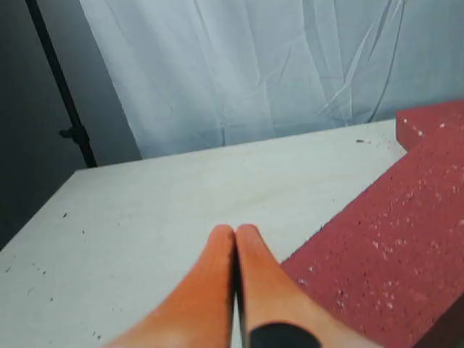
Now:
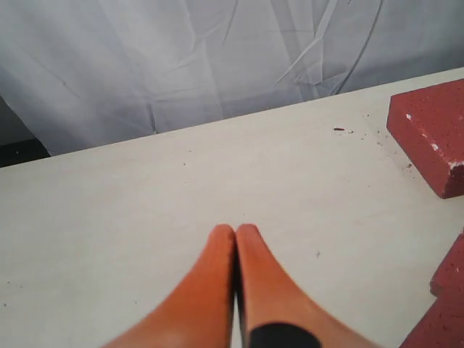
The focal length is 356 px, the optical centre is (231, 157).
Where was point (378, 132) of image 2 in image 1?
[389, 141]
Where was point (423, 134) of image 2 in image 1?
[414, 128]
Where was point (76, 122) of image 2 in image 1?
[170, 138]
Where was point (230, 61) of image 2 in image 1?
[282, 97]
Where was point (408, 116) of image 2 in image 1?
[405, 120]
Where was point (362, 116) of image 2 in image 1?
[379, 133]
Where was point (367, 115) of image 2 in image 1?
[383, 133]
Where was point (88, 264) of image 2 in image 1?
[173, 202]
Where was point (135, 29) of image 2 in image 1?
[221, 71]
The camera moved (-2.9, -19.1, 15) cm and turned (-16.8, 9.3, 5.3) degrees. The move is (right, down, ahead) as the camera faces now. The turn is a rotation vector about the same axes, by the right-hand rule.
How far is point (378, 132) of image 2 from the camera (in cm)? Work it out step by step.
In image 1: (389, 141)
Lens distortion: small
Corrected for the turn = (389, 141) rotated by (16.8, -9.3, -5.3) degrees = (324, 23)
Disparity in y = 23 - 132 = -109 px
Pixels from centre = 23 - 157 = -134 px
Depth = (focal length × move down - pixels from centre × move ahead) / disparity = (356 × (-19.1) - (-134) × 15) / (-109) = (-6799.6 - (-2010)) / (-109) = -4789.6 / (-109) = 43.9 cm
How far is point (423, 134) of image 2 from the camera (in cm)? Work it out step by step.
In image 1: (414, 128)
Lens distortion: small
Corrected for the turn = (414, 128) rotated by (16.8, -9.3, -5.3) degrees = (348, 8)
Disparity in y = 8 - 134 = -126 px
Pixels from centre = 8 - 157 = -149 px
Depth = (focal length × move down - pixels from centre × move ahead) / disparity = (356 × (-19.1) - (-149) × 15) / (-126) = (-6799.6 - (-2235)) / (-126) = -4564.6 / (-126) = 36.2 cm
